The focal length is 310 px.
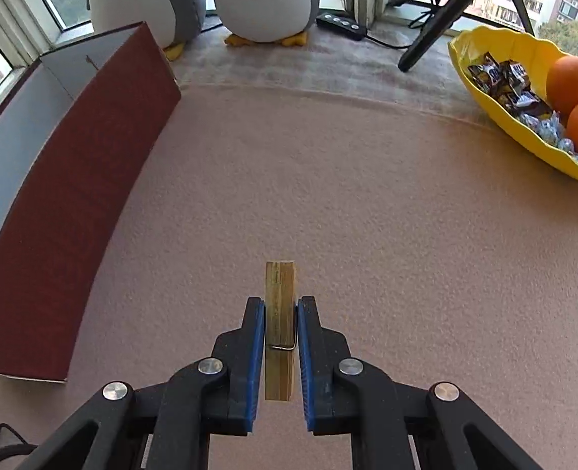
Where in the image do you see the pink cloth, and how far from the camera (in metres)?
(380, 254), 0.210 metres

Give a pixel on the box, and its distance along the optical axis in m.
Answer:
[77, 198], 0.194 m

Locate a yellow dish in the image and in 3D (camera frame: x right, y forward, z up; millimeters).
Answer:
(501, 52), at (250, 253, 209)

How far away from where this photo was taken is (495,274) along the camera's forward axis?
0.193 m

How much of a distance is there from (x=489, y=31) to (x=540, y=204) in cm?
20.4

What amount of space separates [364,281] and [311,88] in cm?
19.7

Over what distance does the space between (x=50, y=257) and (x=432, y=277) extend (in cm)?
27.1

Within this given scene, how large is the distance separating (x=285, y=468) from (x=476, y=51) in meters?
0.414

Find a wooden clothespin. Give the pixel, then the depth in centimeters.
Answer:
(280, 304), 11.6 centimeters

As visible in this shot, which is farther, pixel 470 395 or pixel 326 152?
pixel 326 152

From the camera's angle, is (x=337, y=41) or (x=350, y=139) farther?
(x=337, y=41)

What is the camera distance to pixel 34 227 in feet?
0.514

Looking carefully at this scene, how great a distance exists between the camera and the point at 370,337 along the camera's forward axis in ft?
0.620

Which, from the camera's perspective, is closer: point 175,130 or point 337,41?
point 175,130

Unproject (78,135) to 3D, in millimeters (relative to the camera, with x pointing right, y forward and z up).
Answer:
(-153, 180, 72)

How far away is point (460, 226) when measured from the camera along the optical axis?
211mm

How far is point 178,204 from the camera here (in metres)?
0.246

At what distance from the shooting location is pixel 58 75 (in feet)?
0.907

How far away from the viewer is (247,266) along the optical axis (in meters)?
0.218

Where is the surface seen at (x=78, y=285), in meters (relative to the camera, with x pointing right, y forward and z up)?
(-0.169, 0.206, -0.042)

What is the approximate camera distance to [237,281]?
0.702 feet

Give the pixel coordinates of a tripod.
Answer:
(455, 2)
